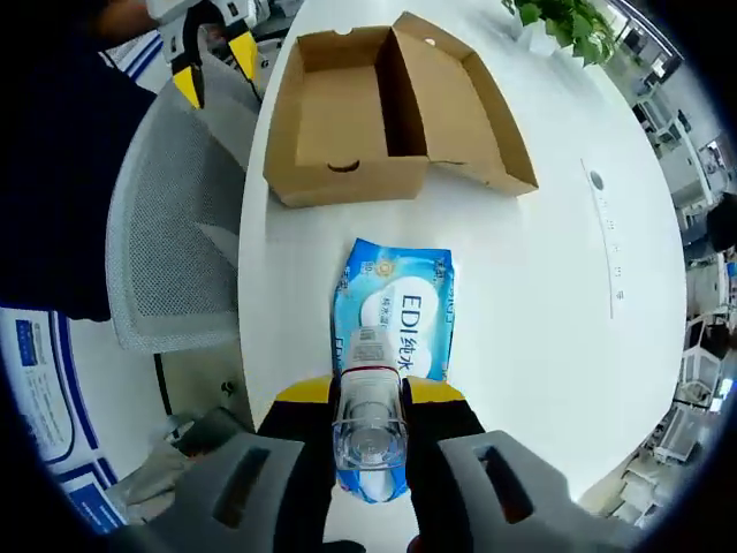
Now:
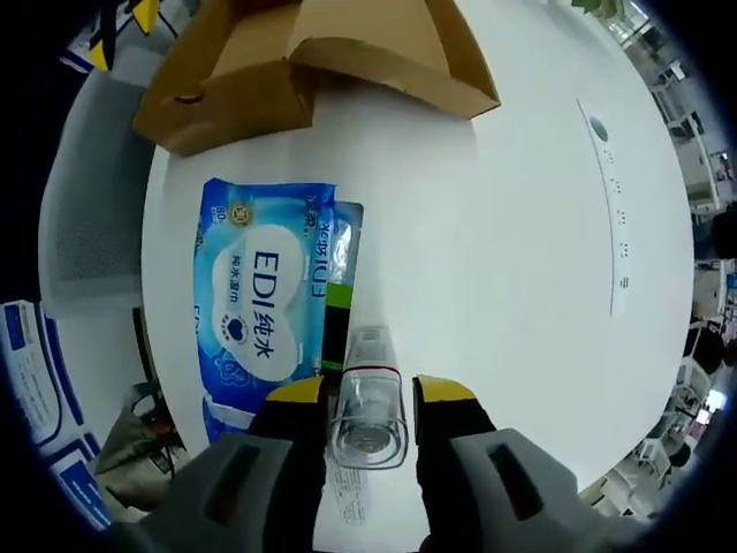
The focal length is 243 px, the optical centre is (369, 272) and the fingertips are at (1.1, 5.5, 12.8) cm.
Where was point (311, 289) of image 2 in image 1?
[445, 318]
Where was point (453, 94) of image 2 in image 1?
[515, 187]
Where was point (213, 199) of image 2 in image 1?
[362, 256]
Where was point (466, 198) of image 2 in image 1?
[518, 253]
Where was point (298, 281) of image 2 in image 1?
[434, 314]
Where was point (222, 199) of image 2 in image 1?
[371, 256]
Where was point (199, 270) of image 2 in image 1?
[341, 309]
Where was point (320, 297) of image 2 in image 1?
[449, 323]
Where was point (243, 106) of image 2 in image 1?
[378, 182]
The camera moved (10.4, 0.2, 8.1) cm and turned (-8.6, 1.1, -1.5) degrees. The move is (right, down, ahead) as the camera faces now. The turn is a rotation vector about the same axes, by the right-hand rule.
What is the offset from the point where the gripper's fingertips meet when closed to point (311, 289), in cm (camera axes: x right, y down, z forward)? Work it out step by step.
Same point in image 1: (445, 318)
Lens distortion: small
With the camera's turn undone = (445, 318) rotated by (8.6, -1.1, 1.5) degrees = (438, 283)
Disparity in x = 438 - 311 = 127 px
Pixels from centre = 438 - 369 = 69 px
Depth = (focal length * move right - pixels from centre * move ahead) / disparity = (243 * 10.4 - 69 * 8.1) / 127 = (2527.2 - 558.9) / 127 = 1968.3 / 127 = 15.5 cm
Right of the camera = (x - centre x) * depth / focal length = (311 - 369) * 15.5 / 243 = -3.7 cm
Down from the camera = (y - centre y) * depth / focal length = (289 - 272) * 15.5 / 243 = 1.1 cm
From the fingertips = (right, down, depth) - fingertips = (-3.7, 1.1, 15.5) - (1.1, 5.5, 12.8) = (-4.8, -4.4, 2.7) cm
Between the fingers? no
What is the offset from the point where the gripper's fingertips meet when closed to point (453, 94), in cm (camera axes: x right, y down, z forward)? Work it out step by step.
Same point in image 1: (515, 187)
Lens distortion: too large to triangulate
Depth ~ 13.4 cm
Right of the camera ~ 6.1 cm
Down from the camera ~ -12.9 cm
From the fingertips = (right, down, depth) - fingertips = (6.1, -12.9, 13.4) - (1.1, 5.5, 12.8) = (5.0, -18.4, 0.6) cm
Between the fingers? no
